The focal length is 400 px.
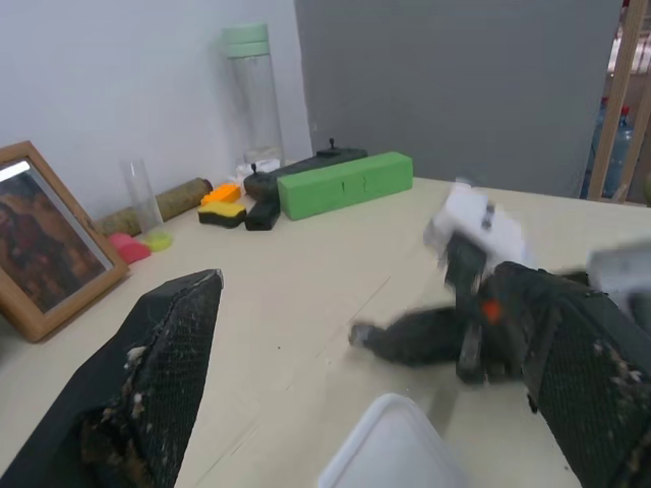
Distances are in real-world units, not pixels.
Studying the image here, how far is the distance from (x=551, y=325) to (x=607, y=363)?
0.043ft

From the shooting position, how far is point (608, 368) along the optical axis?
0.205ft

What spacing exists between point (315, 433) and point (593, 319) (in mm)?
221

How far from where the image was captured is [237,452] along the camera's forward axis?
0.820ft

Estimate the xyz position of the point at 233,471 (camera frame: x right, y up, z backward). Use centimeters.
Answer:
(-5.3, -13.3, -23.9)

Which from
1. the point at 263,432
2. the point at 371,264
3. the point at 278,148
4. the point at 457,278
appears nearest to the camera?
the point at 457,278

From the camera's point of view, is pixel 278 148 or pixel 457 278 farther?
pixel 278 148

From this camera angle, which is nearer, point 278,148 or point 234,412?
point 234,412

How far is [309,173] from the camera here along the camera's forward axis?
0.587 metres

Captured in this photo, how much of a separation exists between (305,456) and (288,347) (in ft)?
0.334

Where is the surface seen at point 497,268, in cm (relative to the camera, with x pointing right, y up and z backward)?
(4.4, -0.6, -10.2)

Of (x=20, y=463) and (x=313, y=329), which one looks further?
(x=313, y=329)

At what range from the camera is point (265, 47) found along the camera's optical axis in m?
0.661

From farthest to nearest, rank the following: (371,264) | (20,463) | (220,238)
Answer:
1. (220,238)
2. (371,264)
3. (20,463)

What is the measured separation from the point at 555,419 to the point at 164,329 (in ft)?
0.243

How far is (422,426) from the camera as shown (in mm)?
176

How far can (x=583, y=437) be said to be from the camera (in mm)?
69

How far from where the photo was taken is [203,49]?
666 millimetres

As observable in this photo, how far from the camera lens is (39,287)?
0.395 meters

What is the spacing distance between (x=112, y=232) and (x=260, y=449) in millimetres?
419

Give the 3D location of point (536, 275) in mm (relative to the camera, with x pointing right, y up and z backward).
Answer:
(46, -6, -86)

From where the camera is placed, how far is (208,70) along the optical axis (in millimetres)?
681

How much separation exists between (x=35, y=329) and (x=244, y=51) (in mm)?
499
